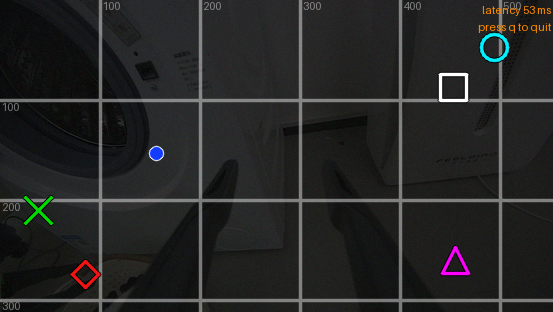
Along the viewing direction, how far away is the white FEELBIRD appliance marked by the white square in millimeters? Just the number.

397

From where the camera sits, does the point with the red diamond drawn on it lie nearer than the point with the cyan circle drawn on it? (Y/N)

N

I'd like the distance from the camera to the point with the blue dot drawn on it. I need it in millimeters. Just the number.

362

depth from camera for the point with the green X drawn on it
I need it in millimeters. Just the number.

474

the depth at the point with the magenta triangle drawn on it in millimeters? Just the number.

447

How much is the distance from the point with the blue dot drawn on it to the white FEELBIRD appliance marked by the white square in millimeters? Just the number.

565

